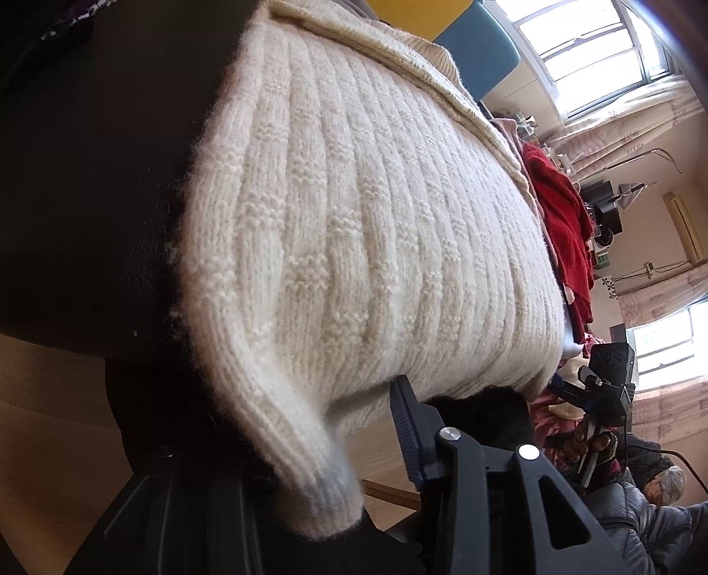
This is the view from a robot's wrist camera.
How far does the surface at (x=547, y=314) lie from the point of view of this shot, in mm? about 216 mm
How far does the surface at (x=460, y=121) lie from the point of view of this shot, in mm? about 253 mm
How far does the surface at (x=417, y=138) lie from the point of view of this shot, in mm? about 156 mm
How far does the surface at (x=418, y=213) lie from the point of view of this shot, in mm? about 126 mm
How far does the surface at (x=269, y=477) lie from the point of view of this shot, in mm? about 67 mm
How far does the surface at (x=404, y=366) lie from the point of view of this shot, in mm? about 116 mm
